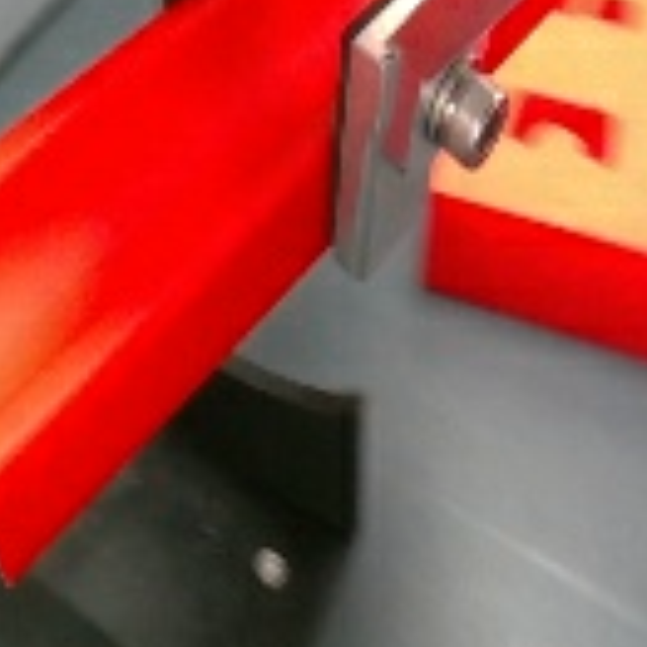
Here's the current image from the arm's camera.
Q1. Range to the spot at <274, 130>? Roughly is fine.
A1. ~132 mm

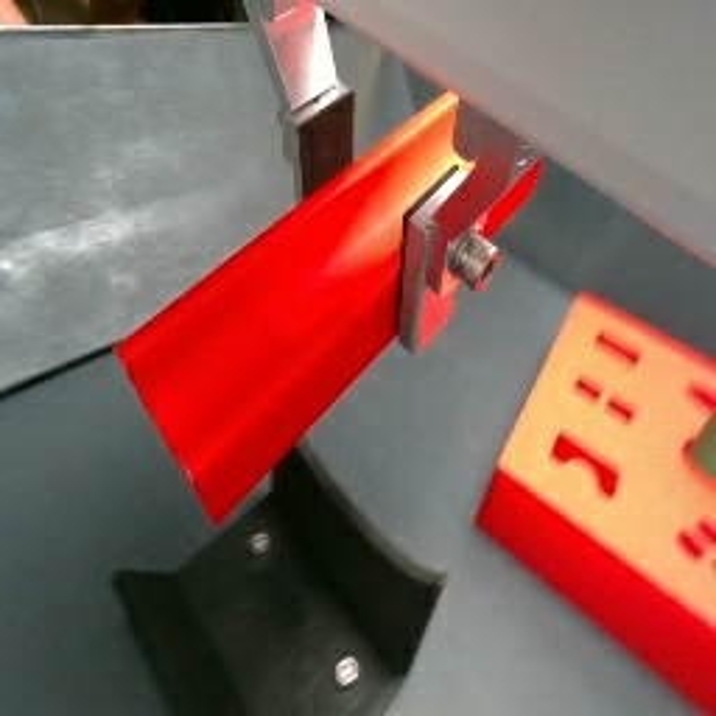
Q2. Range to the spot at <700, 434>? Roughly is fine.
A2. ~301 mm

